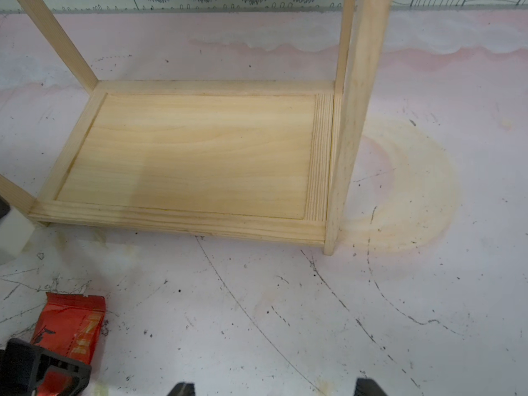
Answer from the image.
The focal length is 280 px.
Test item: indicate whether the red sachet is located left or right of the gripper.
Left
Forward gap along the approach axis between gripper tips and the red sachet? Round it.
Approx. 12 centimetres
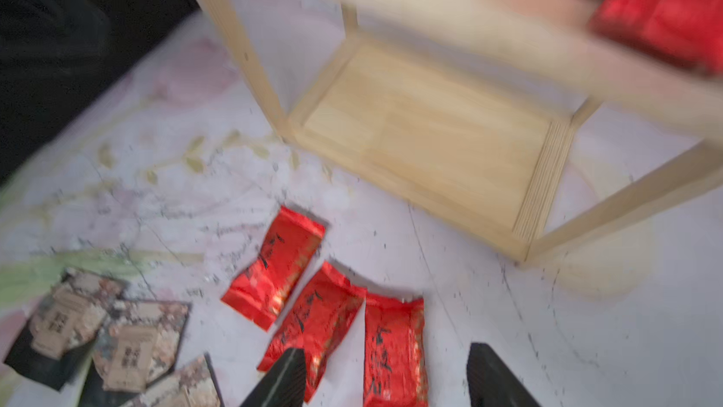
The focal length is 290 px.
Test item: indicate whether the red bag at x=702, y=4 is located left or right of the gripper.
Right
Forward gap along the approach axis between gripper tips and the red bag at x=702, y=4? Round it.
Approx. 5 centimetres
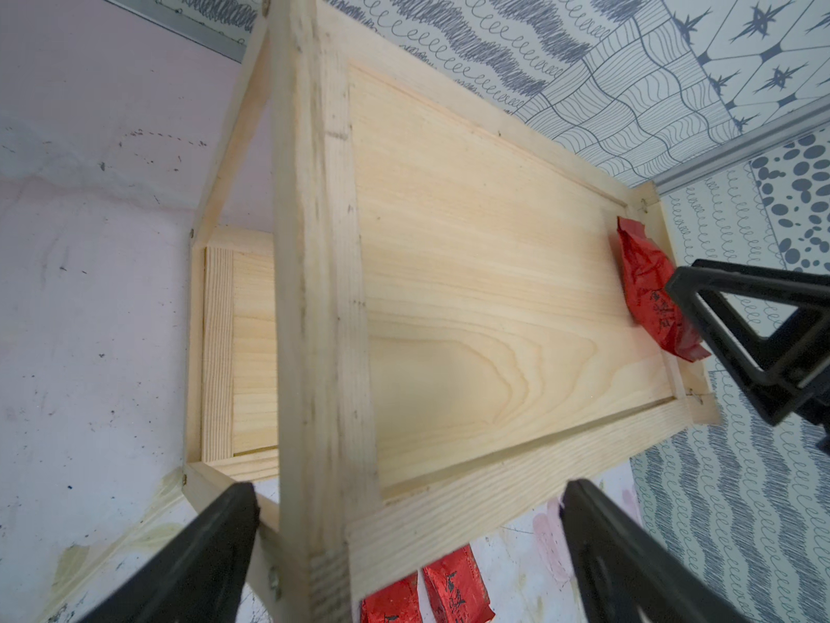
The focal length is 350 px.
Test item: indicate whether the red tea bag at x=650, y=269 is located left or right of the gripper.
Right
Forward gap along the approach axis between gripper tips and the red tea bag at x=650, y=269? Round it.
Approx. 15 centimetres
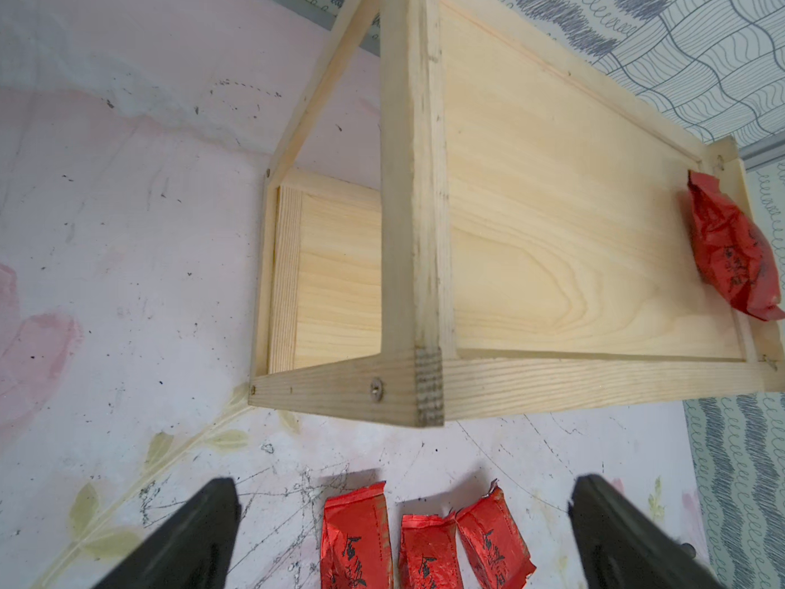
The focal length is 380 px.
Test item: indicate whether the red tea bag at x=354, y=553 is located left or right of the gripper.
Left
Forward gap along the approach axis between gripper tips and the red foil sachet at x=733, y=254? Round it.
Approx. 15 centimetres
